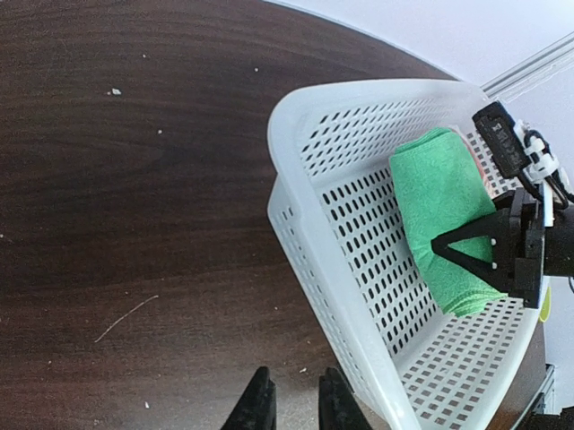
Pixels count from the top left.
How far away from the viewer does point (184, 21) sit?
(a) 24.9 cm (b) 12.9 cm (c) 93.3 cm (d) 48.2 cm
a

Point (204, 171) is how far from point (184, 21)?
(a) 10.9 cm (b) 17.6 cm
b

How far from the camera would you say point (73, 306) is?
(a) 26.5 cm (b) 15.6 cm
b

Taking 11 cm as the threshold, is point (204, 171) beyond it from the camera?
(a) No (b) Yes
b

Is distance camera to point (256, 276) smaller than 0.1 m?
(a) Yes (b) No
b

